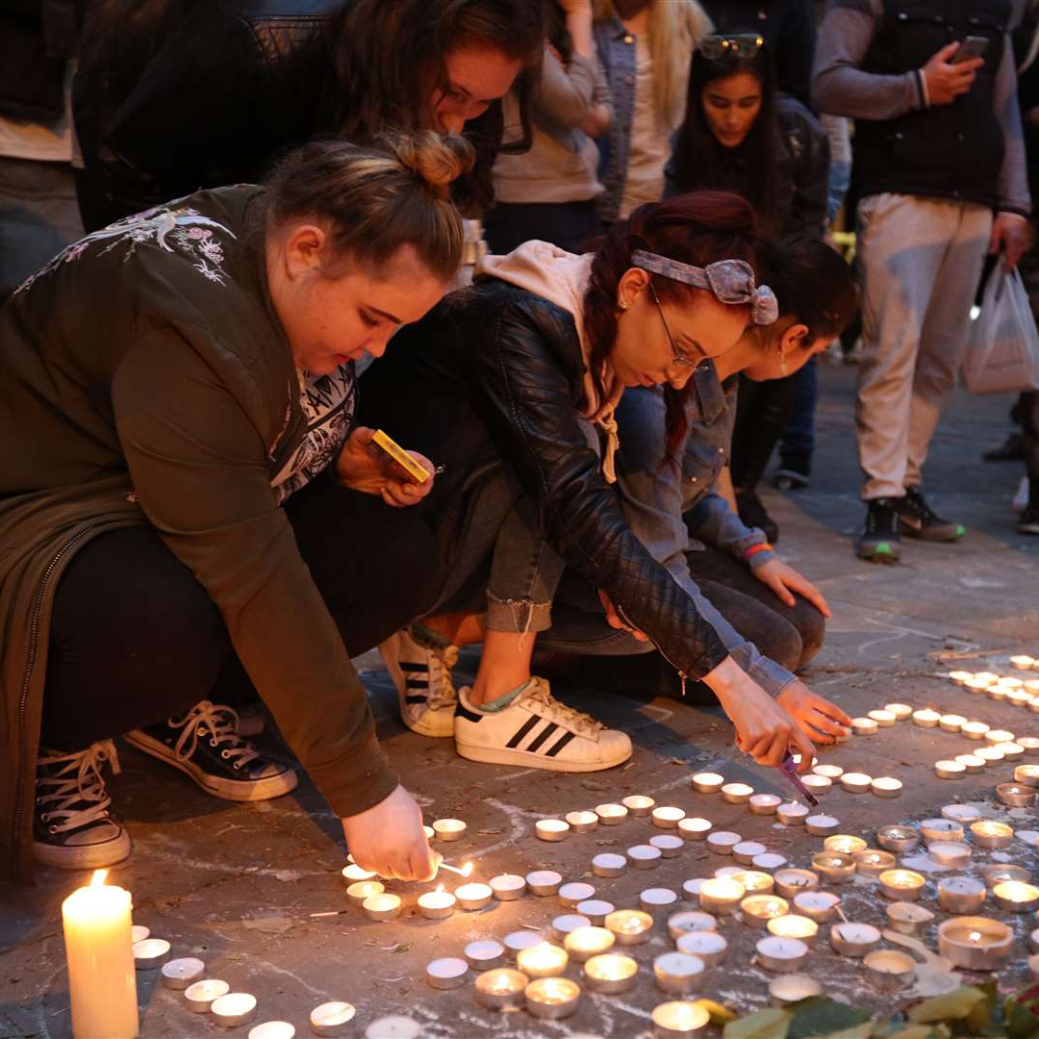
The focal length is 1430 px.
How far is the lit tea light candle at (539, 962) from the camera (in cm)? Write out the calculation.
Opposite edges: (516, 960), (569, 960)
Real size ≈ 6.9 cm
Size in pixels = 569 − 516 = 53 px
Distance from the camera = focal length × real size ÷ size in pixels = 1430 × 6.9 ÷ 53 = 186.2 cm
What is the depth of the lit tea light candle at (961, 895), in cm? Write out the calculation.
Opposite edges: (936, 894), (987, 894)
Real size ≈ 7.3 cm
Size in pixels = 987 − 936 = 51 px
Distance from the camera = focal length × real size ÷ size in pixels = 1430 × 7.3 ÷ 51 = 204.7 cm
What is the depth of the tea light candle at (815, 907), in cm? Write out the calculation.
Opposite edges: (792, 898), (839, 915)
Real size ≈ 7.1 cm
Size in pixels = √((839 − 792)² + (915 − 898)²) = 50 px
Distance from the camera = focal length × real size ÷ size in pixels = 1430 × 7.1 ÷ 50 = 203.1 cm
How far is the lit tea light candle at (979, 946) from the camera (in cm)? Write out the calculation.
Opposite edges: (936, 942), (1014, 942)
Real size ≈ 10.4 cm
Size in pixels = 1014 − 936 = 78 px
Distance from the camera = focal length × real size ÷ size in pixels = 1430 × 10.4 ÷ 78 = 190.7 cm
